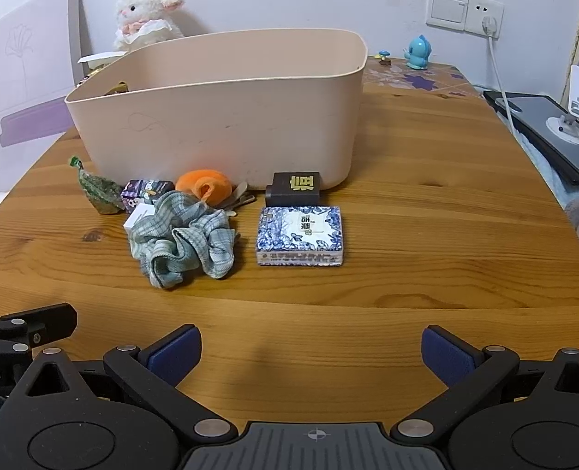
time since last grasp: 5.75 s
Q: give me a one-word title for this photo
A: tabletop
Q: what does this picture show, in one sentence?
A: a robot gripper in front of a wooden table with a large pale bin and a small group of objects, including a cloth and some little boxes.
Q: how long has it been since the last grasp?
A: 5.75 seconds
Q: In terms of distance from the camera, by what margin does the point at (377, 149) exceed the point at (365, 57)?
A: about 0.105 meters
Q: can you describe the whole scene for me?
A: a wooden table holds a big pale pink bin with a few small things in front of it, including a crumpled grey-green cloth, a blue and white patterned box and something orange. a plush toy and a small blue figure sit further back near the wall, where there's a socket with a cable plugged in. black gripper fingers with dark blue pads reach in from the bottom.
